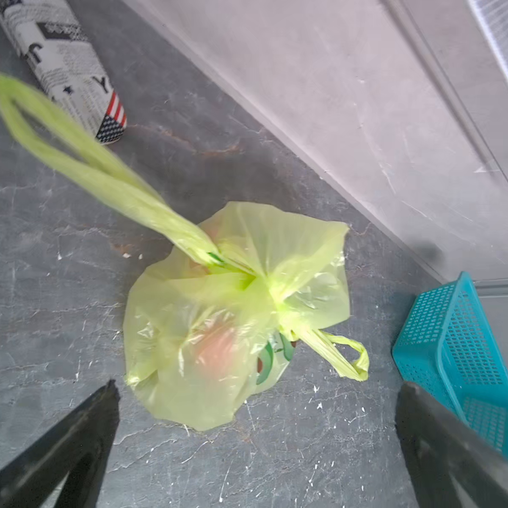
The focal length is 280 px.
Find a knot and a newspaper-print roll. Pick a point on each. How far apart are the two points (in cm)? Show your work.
Knot: pixel (261, 286), depth ≈ 24.4 cm
Newspaper-print roll: pixel (63, 56), depth ≈ 26.2 cm
Offset across the image ≈ 26.8 cm
Depth offset = 26.2 - 24.4 = 1.8 cm
Total distance = √(offset across the image² + depth offset²) = √(26.8² + 1.8²) = 26.9 cm
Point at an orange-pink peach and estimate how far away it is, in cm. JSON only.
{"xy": [217, 351], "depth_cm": 22.1}
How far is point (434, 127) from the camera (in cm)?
43.3
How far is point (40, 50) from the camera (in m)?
0.252
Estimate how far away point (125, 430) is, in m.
0.273
